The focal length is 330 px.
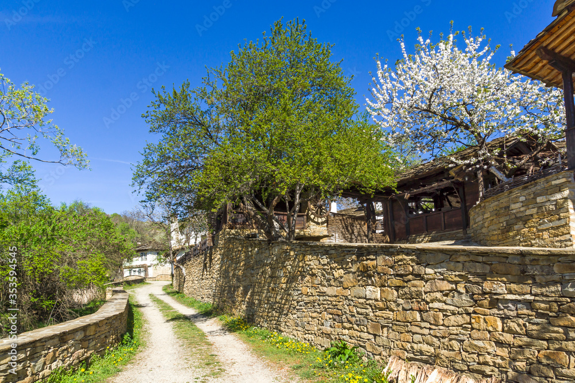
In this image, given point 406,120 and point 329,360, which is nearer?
point 329,360

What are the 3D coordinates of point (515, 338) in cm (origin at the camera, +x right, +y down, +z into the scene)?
(330, 213, 483)

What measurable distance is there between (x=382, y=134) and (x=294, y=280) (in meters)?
5.72

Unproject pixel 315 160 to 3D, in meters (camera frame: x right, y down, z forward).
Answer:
(0.80, -0.89, 9.55)

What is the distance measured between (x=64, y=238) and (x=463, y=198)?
13617 mm

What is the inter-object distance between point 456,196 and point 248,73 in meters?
10.3

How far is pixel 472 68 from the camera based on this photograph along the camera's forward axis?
13188 millimetres

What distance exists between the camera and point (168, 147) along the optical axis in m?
12.3

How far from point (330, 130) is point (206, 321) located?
9194 mm

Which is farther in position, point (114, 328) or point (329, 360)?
point (114, 328)

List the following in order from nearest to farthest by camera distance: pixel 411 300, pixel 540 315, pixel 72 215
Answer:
pixel 540 315 < pixel 411 300 < pixel 72 215

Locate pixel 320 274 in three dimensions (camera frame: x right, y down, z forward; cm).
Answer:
(82, 208, 831)

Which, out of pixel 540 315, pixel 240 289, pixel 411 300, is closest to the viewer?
pixel 540 315

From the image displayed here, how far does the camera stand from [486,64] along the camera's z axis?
43.1ft

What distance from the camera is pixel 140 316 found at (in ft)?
49.9

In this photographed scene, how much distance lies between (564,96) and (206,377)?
9944 millimetres

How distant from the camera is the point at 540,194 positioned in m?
6.84

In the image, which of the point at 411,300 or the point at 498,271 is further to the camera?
the point at 411,300

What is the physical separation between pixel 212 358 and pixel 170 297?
60.9 feet

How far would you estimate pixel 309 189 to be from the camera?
11555 millimetres

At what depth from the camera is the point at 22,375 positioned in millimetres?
4980

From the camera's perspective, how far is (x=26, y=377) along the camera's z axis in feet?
16.5

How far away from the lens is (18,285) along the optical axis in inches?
316
